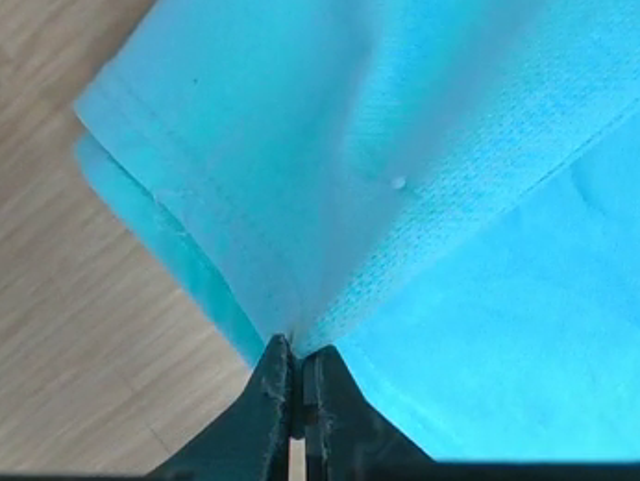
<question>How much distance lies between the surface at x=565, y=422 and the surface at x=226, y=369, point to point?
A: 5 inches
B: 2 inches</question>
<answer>A</answer>
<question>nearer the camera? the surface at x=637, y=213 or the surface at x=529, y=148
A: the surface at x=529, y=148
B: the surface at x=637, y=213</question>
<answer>A</answer>
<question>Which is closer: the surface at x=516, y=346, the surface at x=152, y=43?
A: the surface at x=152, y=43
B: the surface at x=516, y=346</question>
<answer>A</answer>
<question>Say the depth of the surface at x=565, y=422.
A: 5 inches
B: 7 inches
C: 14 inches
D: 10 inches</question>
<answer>D</answer>
